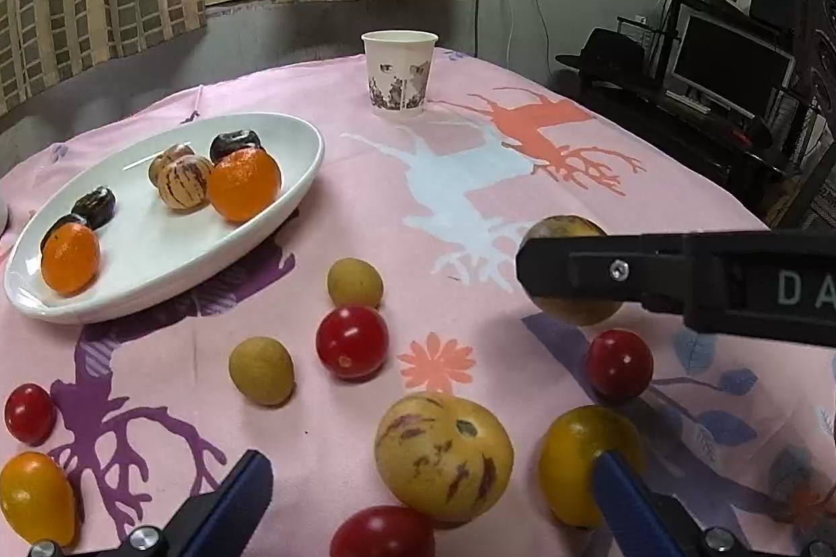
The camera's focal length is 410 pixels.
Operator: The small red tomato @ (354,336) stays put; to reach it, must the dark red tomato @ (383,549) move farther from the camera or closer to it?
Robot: Farther
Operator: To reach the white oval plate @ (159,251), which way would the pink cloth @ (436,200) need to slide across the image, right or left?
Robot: Left
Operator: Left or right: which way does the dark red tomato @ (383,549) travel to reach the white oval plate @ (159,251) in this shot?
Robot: Left
